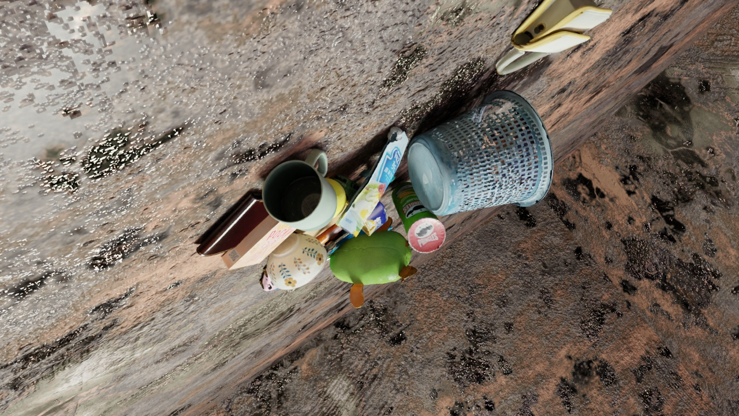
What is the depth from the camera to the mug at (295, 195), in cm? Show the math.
Edge pixels: (312, 150), (311, 230)
True size across the view ≈ 11.1 cm
Size in the image = √((312 − 311)² + (230 − 150)²) = 80 px
Focal length ≈ 530 px
Distance from the camera = focal length × true size / size in the image = 530 × 11.1 / 80 = 73.5 cm
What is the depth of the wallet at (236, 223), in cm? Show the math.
Edge pixels: (197, 253), (261, 192)
True size across the view ≈ 12.7 cm
Size in the image = √((261 − 197)² + (253 − 192)²) = 88 px
Distance from the camera = focal length × true size / size in the image = 530 × 12.7 / 88 = 76.5 cm
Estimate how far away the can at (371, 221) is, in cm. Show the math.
Edge pixels: (383, 204), (353, 236)
True size across the view ≈ 8.2 cm
Size in the image = √((383 − 353)² + (236 − 204)²) = 44 px
Distance from the camera = focal length × true size / size in the image = 530 × 8.2 / 44 = 98.8 cm
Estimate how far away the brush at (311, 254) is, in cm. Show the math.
Edge pixels: (268, 290), (334, 225)
True size across the view ≈ 21.4 cm
Size in the image = √((334 − 268)² + (290 − 225)²) = 93 px
Distance from the camera = focal length × true size / size in the image = 530 × 21.4 / 93 = 122.0 cm
